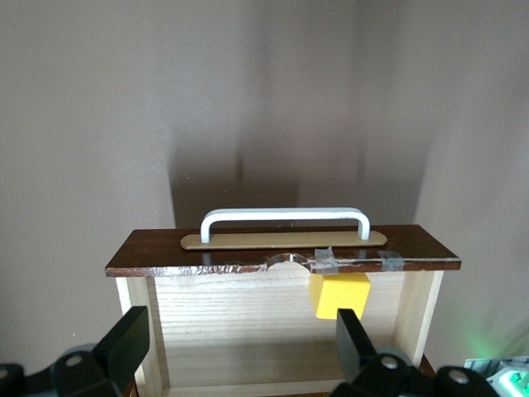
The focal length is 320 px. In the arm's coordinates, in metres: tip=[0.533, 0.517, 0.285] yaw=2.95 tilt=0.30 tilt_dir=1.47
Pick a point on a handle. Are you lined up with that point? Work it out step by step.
Handle: at (285, 217)
Spot straight below the gripper: (249, 157)
Gap right in the image ≈ 0.034 m
Gap up in the image ≈ -0.020 m
Image right, in the arm's axes = (cos(yaw), sin(yaw)) = (cos(2.95), sin(2.95)) = (-0.982, 0.190)
Image up, in the arm's axes = (-sin(yaw), cos(yaw)) = (-0.190, -0.982)
Move = gap right · image right + gap up · image up = 0.034 · (-0.982, 0.190) + (-0.020) · (-0.190, -0.982) = (-0.030, 0.026) m
Target = tip + move = (0.533, 0.517) + (-0.030, 0.026) = (0.503, 0.543) m
Length of the move = √((-0.030)² + 0.026²) = 0.040 m
Lined up (within 0.02 m)? 0.040 ≥ 0.02, so no
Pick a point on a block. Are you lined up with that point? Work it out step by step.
Block: at (338, 295)
Spot straight below the gripper: (249, 157)
Gap right in the image ≈ 0.088 m
Gap up in the image ≈ -0.101 m
Image right, in the arm's axes = (cos(yaw), sin(yaw)) = (cos(2.95), sin(2.95)) = (-0.982, 0.190)
Image up, in the arm's axes = (-sin(yaw), cos(yaw)) = (-0.190, -0.982)
Move = gap right · image right + gap up · image up = 0.088 · (-0.982, 0.190) + (-0.101) · (-0.190, -0.982) = (-0.067, 0.116) m
Target = tip + move = (0.533, 0.517) + (-0.067, 0.116) = (0.466, 0.633) m
Length of the move = √((-0.067)² + 0.116²) = 0.134 m
Lined up (within 0.02 m)? 0.134 ≥ 0.02, so no
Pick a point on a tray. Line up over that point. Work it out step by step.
Tray: at (232, 322)
Spot straight below the gripper: (249, 157)
Gap right in the image ≈ -0.025 m
Gap up in the image ≈ -0.174 m
Image right, in the arm's axes = (cos(yaw), sin(yaw)) = (cos(2.95), sin(2.95)) = (-0.982, 0.190)
Image up, in the arm's axes = (-sin(yaw), cos(yaw)) = (-0.190, -0.982)
Move = gap right · image right + gap up · image up = -0.025 · (-0.982, 0.190) + (-0.174) · (-0.190, -0.982) = (0.058, 0.166) m
Target = tip + move = (0.533, 0.517) + (0.058, 0.166) = (0.591, 0.683) m
Length of the move = √(0.058² + 0.166²) = 0.176 m
Already lined up (within 0.02 m)? 0.176 ≥ 0.02, so no
